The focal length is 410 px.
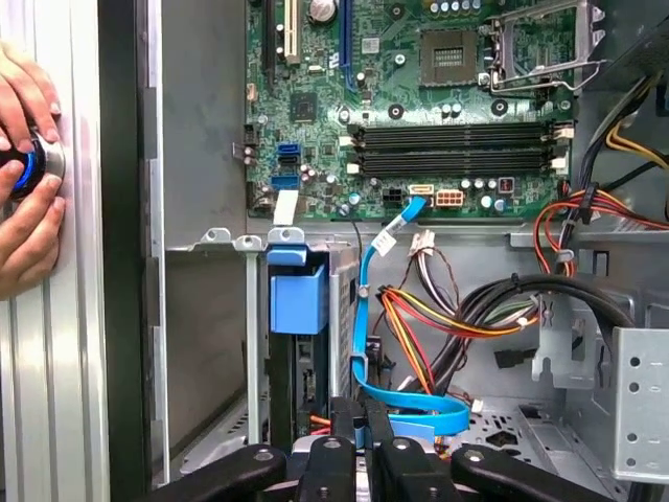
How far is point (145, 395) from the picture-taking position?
0.187 meters

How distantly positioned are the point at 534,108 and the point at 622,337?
0.643ft

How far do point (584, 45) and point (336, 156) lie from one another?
0.593ft

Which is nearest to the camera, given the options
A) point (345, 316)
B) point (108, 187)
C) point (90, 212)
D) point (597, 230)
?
point (108, 187)

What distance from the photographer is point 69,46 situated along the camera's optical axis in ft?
1.240

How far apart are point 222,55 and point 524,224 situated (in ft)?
0.838

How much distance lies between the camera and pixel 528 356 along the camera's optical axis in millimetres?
312

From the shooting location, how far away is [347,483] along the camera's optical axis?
9.0 centimetres

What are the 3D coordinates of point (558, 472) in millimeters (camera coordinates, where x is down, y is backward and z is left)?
(116, -219, -120)

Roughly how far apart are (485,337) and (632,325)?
0.079 metres

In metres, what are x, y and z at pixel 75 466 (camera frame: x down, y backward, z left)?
(0.205, -0.398, 0.252)

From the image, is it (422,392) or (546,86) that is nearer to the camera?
(422,392)

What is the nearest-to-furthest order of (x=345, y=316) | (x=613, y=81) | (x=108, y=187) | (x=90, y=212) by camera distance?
(x=108, y=187) → (x=345, y=316) → (x=613, y=81) → (x=90, y=212)

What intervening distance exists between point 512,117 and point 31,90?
15.80 inches

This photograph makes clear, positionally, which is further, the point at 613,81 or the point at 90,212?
the point at 90,212

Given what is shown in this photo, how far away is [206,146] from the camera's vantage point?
0.279 m

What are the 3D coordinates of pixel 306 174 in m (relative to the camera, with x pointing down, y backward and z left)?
(-0.063, -0.319, 0.021)

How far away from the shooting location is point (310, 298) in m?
0.186

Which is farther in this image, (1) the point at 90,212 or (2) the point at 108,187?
(1) the point at 90,212

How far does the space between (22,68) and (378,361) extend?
396mm

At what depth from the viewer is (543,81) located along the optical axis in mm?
284

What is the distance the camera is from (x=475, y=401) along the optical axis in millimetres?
324

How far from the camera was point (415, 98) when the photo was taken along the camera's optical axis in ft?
1.014
